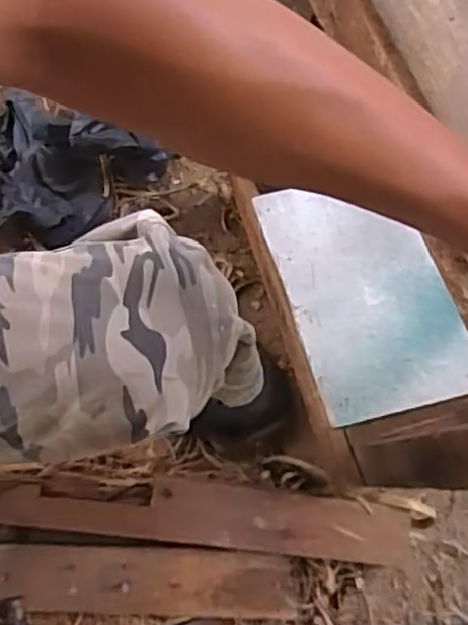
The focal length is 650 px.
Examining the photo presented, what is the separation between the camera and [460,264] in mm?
394

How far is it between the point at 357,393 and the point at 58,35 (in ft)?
2.122

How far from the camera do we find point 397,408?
79.5 cm

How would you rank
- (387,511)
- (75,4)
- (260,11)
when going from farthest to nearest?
(387,511) → (260,11) → (75,4)

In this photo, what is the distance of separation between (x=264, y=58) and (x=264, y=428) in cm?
69.8

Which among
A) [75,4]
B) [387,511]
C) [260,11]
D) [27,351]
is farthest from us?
[387,511]

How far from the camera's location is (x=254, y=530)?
0.811 meters

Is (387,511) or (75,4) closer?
(75,4)

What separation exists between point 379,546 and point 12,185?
2.059ft

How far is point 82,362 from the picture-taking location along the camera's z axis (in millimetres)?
363

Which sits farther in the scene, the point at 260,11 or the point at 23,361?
the point at 23,361

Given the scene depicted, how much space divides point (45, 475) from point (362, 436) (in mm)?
365

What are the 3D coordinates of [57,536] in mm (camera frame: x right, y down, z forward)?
(-202, 238, 781)

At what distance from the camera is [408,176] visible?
9.92 inches

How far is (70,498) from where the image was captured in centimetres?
78.2

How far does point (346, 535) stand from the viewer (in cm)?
81.8

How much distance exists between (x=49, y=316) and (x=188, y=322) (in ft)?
0.258

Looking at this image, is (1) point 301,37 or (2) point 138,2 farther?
(1) point 301,37

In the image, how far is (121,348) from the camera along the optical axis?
362mm

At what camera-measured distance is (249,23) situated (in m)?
0.220

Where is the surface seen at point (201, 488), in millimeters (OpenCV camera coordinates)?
(-43, 188, 802)

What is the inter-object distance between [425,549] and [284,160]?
0.735 metres

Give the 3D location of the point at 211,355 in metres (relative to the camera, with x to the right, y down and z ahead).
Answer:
(-0.015, 0.021, 0.386)
